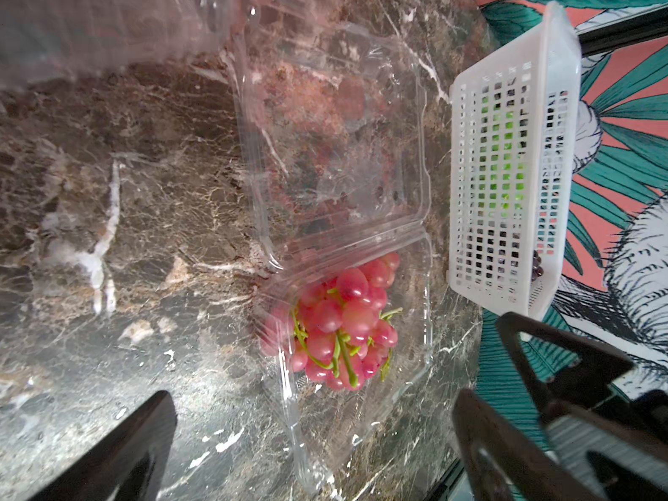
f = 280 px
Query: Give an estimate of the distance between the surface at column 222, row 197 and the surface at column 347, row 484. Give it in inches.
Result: Around 12.1 in.
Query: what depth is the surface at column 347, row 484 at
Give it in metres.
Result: Somewhere near 0.308 m.
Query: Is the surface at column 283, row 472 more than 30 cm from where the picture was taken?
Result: No.
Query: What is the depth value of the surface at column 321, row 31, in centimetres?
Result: About 21.5 cm from the camera.
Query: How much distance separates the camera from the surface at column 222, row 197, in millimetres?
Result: The depth is 172 mm.
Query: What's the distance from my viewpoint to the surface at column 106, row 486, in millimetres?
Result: 63 mm or so.
